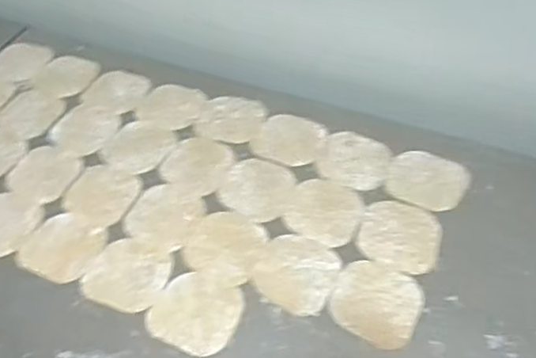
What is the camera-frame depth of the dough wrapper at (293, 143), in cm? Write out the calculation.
Opposite edges: (258, 129), (320, 149)
Real size parallel to the image plane ≈ 8.0 cm
Size in the image = √((320 − 258)² + (149 − 129)²) = 65 px
Focal length ≈ 600 px
Distance = focal length × real size ÷ size in the image = 600 × 8.0 ÷ 65 = 73.8 cm
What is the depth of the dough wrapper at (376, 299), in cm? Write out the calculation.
Opposite edges: (334, 285), (418, 321)
Real size parallel to the image plane ≈ 8.7 cm
Size in the image = √((418 − 334)² + (321 − 285)²) = 91 px
Distance = focal length × real size ÷ size in the image = 600 × 8.7 ÷ 91 = 57.4 cm
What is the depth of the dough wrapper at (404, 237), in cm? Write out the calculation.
Opposite edges: (361, 221), (440, 250)
Real size parallel to the image plane ≈ 8.7 cm
Size in the image = √((440 − 361)² + (250 − 221)²) = 84 px
Distance = focal length × real size ÷ size in the image = 600 × 8.7 ÷ 84 = 62.1 cm
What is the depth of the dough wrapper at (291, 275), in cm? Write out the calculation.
Opposite edges: (261, 254), (329, 292)
Real size parallel to the image plane ≈ 7.8 cm
Size in the image = √((329 − 261)² + (292 − 254)²) = 78 px
Distance = focal length × real size ÷ size in the image = 600 × 7.8 ÷ 78 = 60.0 cm
